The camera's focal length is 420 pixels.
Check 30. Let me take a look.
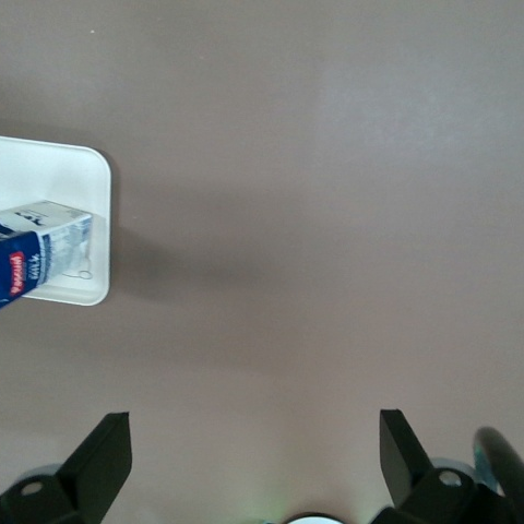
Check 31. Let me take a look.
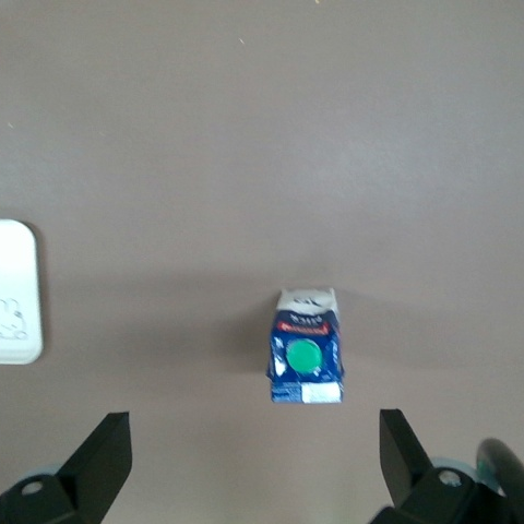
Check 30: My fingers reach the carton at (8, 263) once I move 27 cm to the left, 3 cm up and 27 cm forward.
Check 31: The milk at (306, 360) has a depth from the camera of 43 cm.
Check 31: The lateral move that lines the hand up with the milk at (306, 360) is 4 cm to the right.
